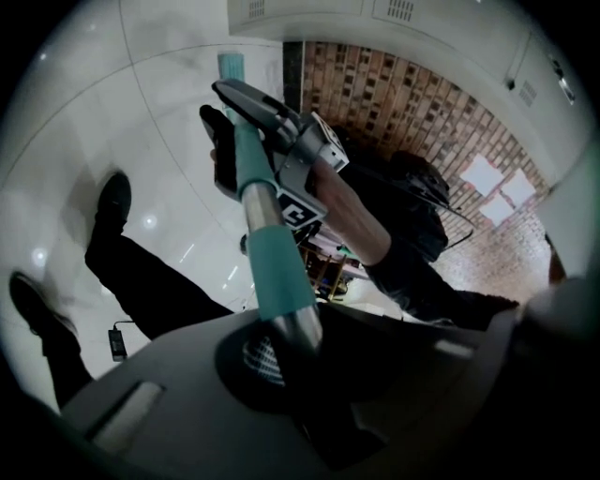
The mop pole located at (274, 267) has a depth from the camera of 9 centimetres.
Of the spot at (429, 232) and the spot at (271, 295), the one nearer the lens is the spot at (271, 295).
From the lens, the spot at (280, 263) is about 9 centimetres away.
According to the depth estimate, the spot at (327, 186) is 17 centimetres from the camera.
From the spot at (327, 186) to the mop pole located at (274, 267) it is 13 centimetres.
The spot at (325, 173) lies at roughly 17 centimetres from the camera.
